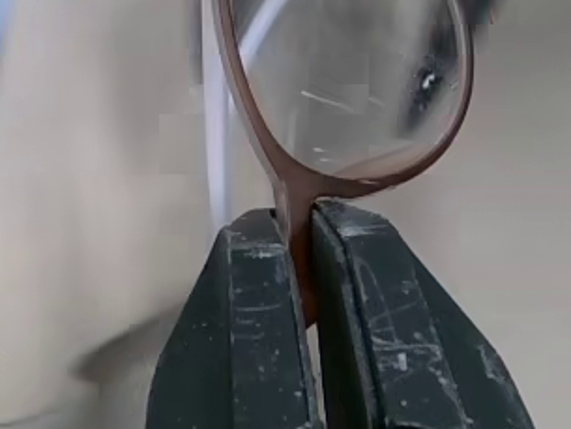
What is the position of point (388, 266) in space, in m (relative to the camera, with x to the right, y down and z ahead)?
(0.011, 0.005, 0.080)

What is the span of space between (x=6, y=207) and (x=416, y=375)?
0.631 feet

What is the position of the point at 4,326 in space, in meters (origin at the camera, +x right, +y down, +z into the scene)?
(-0.082, 0.033, 0.214)

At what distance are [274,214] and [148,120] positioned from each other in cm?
14.9

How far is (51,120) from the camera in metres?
0.242

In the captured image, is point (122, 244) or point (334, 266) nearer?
point (334, 266)

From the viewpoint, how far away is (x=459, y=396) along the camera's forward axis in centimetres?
6.7

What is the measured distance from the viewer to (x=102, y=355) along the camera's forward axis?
8.11 inches

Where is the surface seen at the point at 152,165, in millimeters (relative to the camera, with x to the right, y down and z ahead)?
(-42, -16, 233)

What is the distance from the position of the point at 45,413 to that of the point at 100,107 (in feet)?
0.325

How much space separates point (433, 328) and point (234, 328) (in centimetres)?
1.9

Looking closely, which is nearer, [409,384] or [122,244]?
[409,384]

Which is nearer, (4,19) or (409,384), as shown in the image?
(409,384)

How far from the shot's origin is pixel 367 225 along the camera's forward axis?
3.46 inches

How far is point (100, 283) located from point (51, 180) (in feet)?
0.135

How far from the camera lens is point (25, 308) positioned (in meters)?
0.215

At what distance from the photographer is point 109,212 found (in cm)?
22.7

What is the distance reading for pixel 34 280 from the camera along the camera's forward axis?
21.9 cm

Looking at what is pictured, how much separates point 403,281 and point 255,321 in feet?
0.054

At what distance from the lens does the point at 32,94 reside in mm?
247

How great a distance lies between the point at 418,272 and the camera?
0.080 metres
